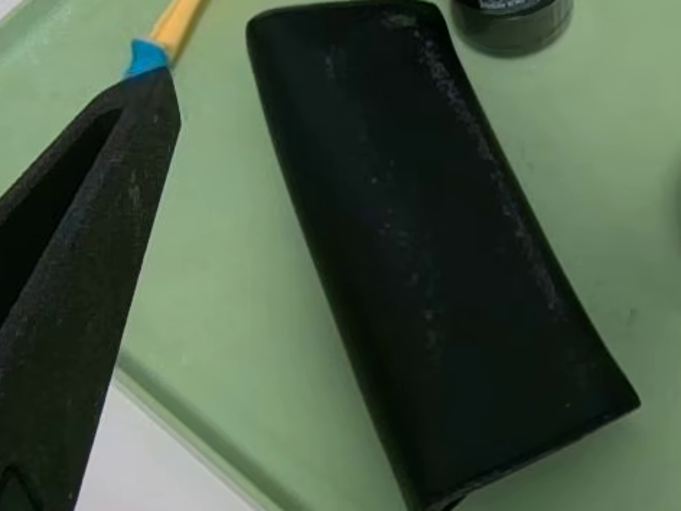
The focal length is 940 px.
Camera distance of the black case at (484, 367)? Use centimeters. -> 25.9cm
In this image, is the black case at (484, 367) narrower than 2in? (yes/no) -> no
